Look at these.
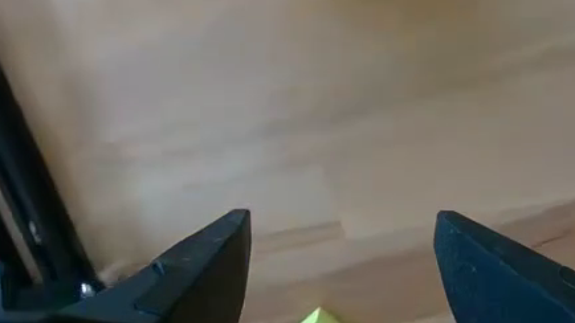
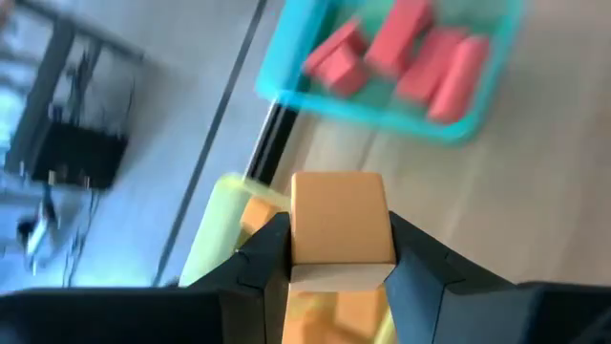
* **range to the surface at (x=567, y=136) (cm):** 19.9
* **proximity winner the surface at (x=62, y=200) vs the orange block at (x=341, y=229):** orange block at (x=341, y=229)
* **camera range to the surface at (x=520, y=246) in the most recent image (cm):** 20.1
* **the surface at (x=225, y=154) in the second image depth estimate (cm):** 173.8
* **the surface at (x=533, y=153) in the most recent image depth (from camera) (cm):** 20.7
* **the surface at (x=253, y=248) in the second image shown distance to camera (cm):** 7.6
